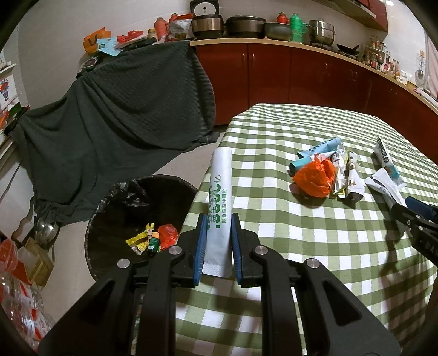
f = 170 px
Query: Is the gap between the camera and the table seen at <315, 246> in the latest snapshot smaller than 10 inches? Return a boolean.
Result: true
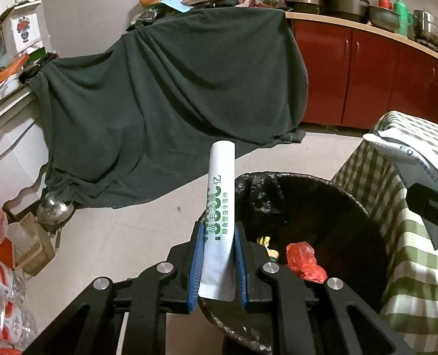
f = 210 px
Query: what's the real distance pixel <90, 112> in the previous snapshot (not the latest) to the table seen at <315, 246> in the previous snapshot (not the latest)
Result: 58.3 inches
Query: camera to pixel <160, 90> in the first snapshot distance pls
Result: 40.0 inches
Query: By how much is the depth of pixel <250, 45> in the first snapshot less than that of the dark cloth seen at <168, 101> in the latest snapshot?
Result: 13.5 inches
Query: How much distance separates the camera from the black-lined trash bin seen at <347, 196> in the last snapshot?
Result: 9.2 inches
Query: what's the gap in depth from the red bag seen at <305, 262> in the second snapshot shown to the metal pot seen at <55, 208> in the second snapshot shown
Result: 24.9 inches
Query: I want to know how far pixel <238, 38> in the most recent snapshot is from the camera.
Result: 36.9 inches
